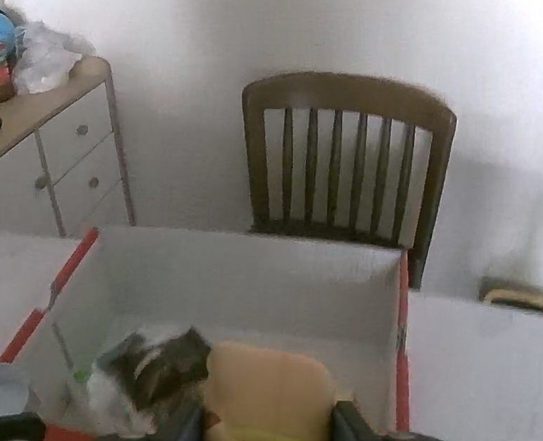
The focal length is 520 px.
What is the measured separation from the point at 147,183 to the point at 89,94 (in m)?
0.311

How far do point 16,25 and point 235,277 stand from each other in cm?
108.5

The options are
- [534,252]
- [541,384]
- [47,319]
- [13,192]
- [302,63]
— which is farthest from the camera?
[534,252]

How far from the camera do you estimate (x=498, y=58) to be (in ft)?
3.218

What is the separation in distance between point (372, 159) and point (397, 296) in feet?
2.559

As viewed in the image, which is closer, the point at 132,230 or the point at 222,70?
the point at 132,230

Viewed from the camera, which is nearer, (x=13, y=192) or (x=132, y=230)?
(x=132, y=230)

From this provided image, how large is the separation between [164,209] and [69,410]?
3.285 ft

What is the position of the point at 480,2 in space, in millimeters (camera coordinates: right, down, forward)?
(412, -448, 931)

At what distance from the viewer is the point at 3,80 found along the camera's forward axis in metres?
1.063

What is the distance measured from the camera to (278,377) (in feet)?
0.439

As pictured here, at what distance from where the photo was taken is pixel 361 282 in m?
0.438

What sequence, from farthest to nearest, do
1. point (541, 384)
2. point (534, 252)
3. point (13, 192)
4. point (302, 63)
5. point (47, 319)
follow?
point (534, 252), point (302, 63), point (13, 192), point (541, 384), point (47, 319)

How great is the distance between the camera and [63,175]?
104.8cm

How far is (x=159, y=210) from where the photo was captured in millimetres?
1381

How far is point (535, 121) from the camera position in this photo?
3.373 ft

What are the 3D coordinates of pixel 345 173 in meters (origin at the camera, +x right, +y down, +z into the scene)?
(0.166, -0.108, 1.181)

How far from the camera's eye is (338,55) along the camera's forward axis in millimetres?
1067

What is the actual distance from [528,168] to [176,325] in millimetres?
922

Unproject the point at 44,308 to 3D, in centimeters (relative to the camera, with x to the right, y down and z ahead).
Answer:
(-18.0, 6.6, 38.5)

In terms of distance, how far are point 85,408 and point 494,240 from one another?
1085 millimetres

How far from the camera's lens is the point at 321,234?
1.205 meters

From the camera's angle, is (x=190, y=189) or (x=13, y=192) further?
(x=190, y=189)
